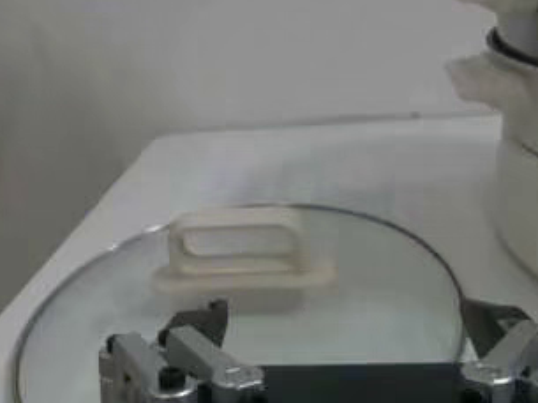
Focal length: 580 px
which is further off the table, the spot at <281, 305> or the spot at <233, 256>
spot at <233, 256>
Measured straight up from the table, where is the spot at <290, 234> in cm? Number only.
6.3
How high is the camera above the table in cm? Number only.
23.6
